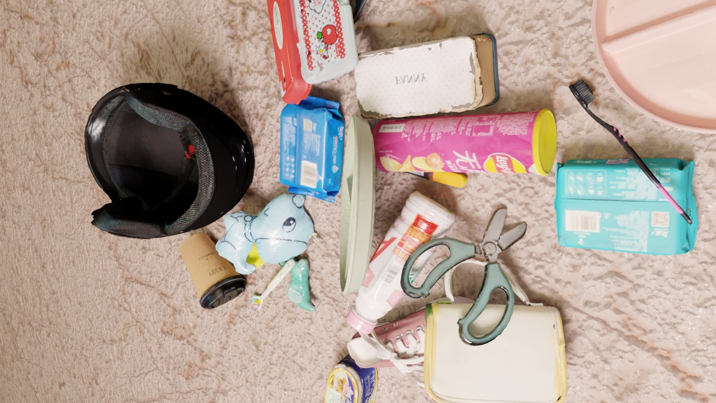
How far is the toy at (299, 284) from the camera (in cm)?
87.3
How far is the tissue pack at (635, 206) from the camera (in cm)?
53.3
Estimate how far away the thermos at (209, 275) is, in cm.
96.7
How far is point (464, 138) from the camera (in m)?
0.58
